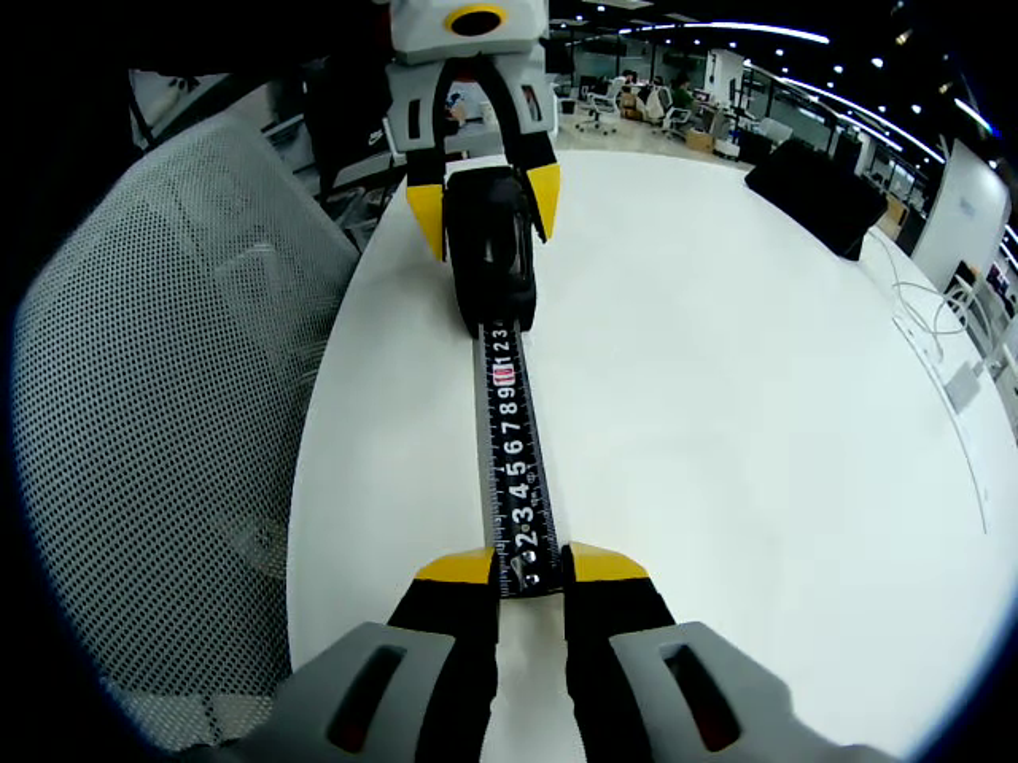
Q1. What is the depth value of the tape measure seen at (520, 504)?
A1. Around 5.1 inches.

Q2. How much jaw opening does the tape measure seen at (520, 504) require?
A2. Around 0.9 inches.

